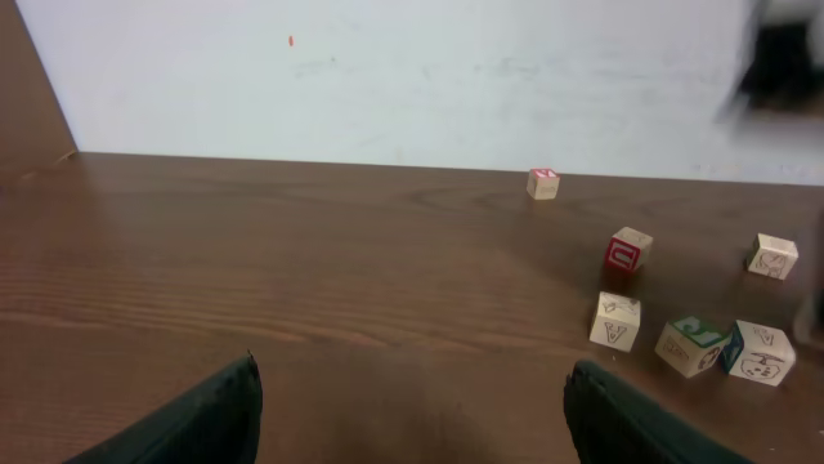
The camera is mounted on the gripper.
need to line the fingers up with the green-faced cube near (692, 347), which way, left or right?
Hmm, right.
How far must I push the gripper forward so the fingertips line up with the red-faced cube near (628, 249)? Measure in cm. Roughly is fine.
Roughly 28 cm.
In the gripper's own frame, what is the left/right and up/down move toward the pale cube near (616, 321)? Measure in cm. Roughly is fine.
In the end effector's frame, pointing the fingers straight at the pale cube near (616, 321) calls for a shift of 15 cm to the right and 12 cm down.
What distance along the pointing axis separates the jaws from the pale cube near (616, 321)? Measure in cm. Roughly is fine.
Approx. 18 cm.
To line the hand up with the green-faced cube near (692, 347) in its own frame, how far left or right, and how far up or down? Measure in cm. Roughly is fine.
Go 19 cm to the right and 13 cm down.
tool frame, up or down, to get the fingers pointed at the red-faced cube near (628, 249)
In the gripper's frame, pointing straight at the red-faced cube near (628, 249) requires the gripper to move down.
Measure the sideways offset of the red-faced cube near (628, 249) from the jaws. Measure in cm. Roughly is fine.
Best guess: 20 cm to the right.
